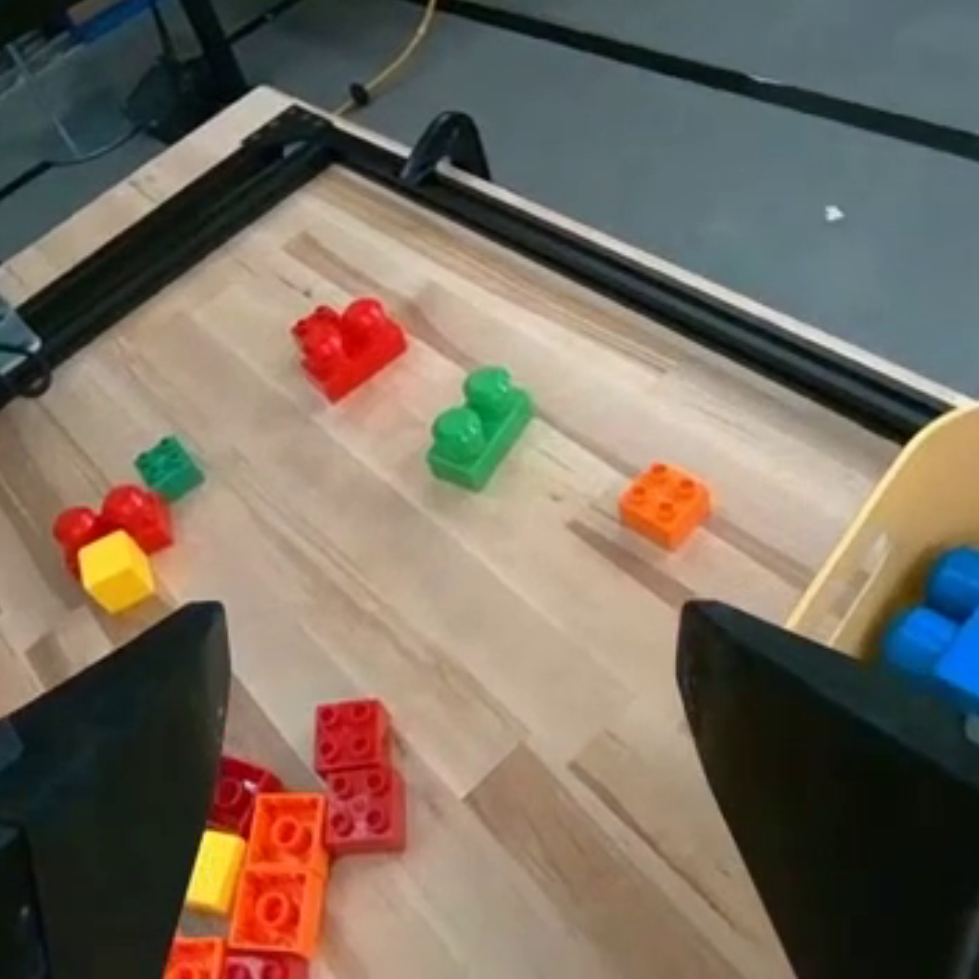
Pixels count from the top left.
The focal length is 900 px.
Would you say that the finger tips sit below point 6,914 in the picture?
no
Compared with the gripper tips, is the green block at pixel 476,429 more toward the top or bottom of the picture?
top
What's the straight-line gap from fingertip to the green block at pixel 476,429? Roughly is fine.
15 inches
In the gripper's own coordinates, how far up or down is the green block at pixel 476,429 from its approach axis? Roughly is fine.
down 4 inches
